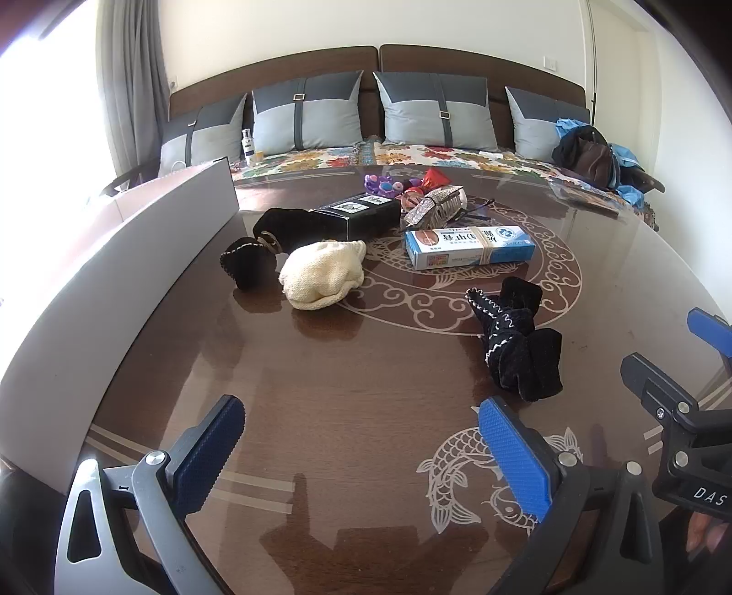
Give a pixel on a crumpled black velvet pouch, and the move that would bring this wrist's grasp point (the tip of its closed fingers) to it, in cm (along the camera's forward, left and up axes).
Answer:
[517,338], offset (2.3, -9.7, 2.2)

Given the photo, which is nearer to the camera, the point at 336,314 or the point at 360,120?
the point at 336,314

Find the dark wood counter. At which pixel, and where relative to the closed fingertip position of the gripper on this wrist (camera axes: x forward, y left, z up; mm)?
[366, 412], offset (39, -5, -24)

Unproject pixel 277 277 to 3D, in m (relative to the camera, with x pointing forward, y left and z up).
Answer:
(0.280, 0.084, 0.041)

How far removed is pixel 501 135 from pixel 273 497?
5.505ft

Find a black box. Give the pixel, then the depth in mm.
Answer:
(357, 217), 277 mm

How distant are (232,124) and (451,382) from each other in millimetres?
1611

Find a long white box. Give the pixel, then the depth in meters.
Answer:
(137, 256), 0.220 meters

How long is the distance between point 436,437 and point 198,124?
5.636 ft

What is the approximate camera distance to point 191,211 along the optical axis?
0.308 meters

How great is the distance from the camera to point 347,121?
108.7 centimetres

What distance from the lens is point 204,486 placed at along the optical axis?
67 millimetres

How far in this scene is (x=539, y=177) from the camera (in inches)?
31.91

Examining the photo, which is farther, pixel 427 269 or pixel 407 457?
pixel 427 269

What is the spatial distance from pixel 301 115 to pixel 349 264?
125.5 centimetres

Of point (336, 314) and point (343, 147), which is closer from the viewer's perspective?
point (336, 314)

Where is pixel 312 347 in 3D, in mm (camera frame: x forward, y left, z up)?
(210, 35, -23)

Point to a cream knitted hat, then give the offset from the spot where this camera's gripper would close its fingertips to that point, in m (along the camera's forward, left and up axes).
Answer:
[322, 274], offset (0.081, 0.027, 0.067)

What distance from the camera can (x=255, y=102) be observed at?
1083 mm

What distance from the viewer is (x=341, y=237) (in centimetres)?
28.3

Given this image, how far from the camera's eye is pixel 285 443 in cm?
15.6

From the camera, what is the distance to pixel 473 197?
42.2 centimetres

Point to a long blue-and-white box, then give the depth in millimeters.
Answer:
[469, 247], 258 millimeters
